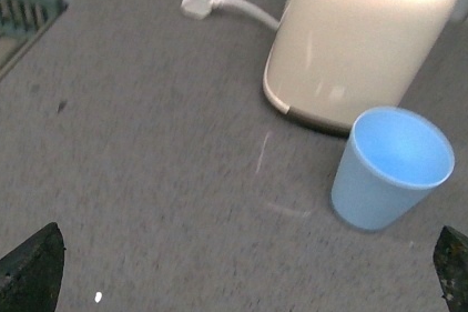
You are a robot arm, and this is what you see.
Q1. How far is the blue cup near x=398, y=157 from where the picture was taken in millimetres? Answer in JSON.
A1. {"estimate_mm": 378}

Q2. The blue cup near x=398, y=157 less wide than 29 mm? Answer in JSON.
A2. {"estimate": false}

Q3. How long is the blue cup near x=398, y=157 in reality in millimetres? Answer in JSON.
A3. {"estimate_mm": 100}

